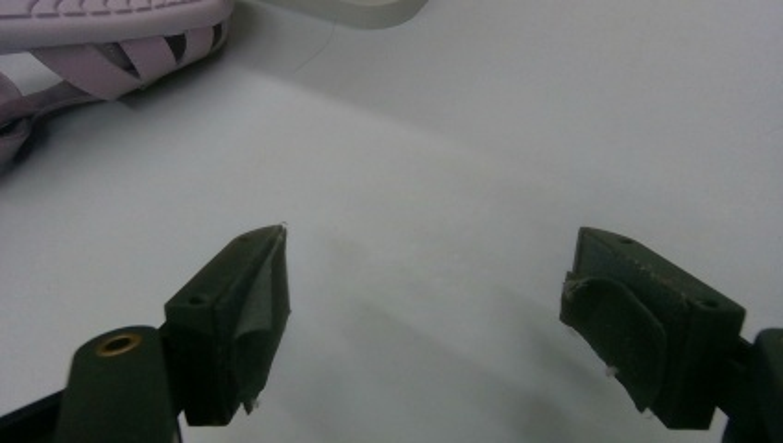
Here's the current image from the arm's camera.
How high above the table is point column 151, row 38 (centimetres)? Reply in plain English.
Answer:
Its height is 2.7 cm.
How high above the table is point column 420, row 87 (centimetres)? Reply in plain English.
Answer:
It's 0.0 cm up.
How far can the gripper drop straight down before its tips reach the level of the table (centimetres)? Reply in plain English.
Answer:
I'd estimate 2.4 cm.
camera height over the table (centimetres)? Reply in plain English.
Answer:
The camera is at 12.4 cm.
